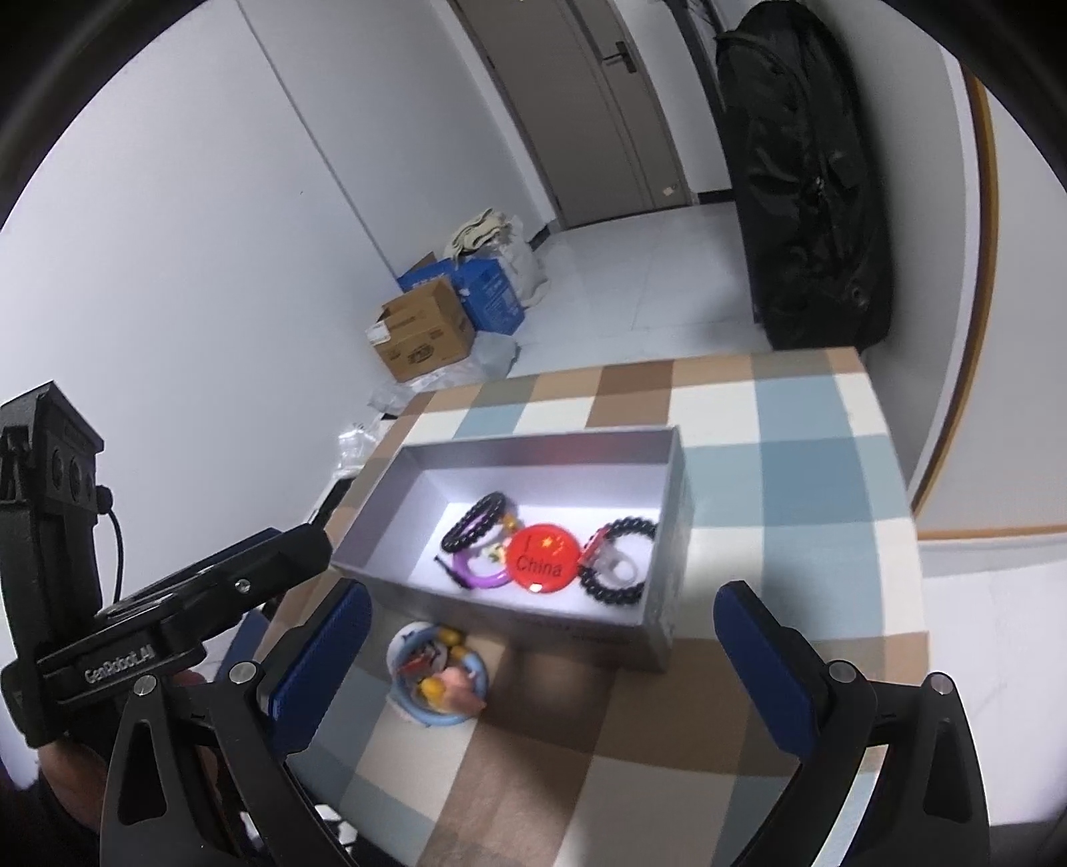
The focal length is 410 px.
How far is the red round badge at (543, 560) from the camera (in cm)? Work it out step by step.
Real span ≈ 4.0 cm
Edge pixels: (543, 523), (543, 593)
Span in pixels = 593 − 523 = 70 px
Depth = focal length × real span / span in pixels = 410 × 4.0 / 70 = 23.4 cm
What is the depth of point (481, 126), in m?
1.667
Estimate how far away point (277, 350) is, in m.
0.915
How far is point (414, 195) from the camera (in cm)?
132.4
